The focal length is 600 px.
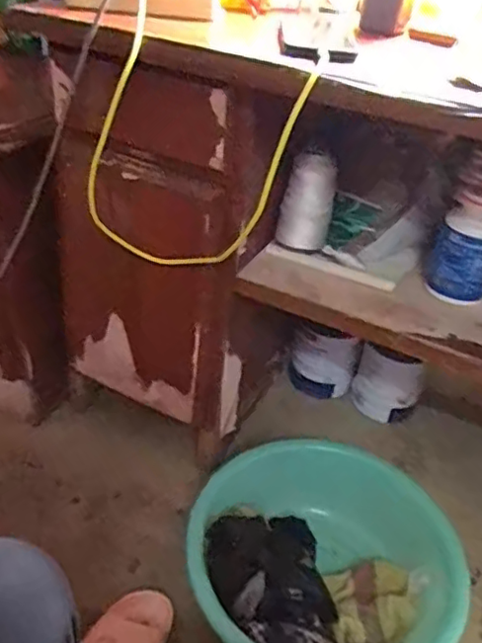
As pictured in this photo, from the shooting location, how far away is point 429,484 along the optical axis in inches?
40.56

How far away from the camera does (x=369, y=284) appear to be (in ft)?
2.50

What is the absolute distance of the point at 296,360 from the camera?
1110 mm

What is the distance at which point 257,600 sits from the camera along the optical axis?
733 mm

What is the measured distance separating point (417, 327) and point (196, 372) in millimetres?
331

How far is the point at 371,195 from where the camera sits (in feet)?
2.59

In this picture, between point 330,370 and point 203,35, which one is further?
point 330,370

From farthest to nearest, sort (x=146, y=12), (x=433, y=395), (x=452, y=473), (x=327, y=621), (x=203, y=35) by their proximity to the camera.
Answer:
(x=433, y=395), (x=452, y=473), (x=327, y=621), (x=203, y=35), (x=146, y=12)

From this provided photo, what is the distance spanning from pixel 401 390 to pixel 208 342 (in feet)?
1.38

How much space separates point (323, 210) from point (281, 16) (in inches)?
10.43

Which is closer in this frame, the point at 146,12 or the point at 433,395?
the point at 146,12

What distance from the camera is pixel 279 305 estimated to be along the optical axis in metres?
0.78

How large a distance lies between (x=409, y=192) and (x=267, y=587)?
534 mm

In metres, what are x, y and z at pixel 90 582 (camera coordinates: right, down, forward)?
(-0.209, 0.361, 0.838)

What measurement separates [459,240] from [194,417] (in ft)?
1.50

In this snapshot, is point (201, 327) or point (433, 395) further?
point (433, 395)

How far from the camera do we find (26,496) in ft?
3.25

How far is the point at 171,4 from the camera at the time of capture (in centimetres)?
67.2

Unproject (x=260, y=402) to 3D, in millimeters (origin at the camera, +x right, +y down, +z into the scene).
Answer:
(35, 151, 1131)

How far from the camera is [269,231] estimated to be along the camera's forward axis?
2.751 feet

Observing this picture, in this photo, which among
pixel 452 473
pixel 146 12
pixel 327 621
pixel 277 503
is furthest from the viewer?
pixel 452 473

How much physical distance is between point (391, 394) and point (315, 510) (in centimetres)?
30.3

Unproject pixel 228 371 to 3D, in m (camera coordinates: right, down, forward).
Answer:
(-0.019, 0.074, 0.894)
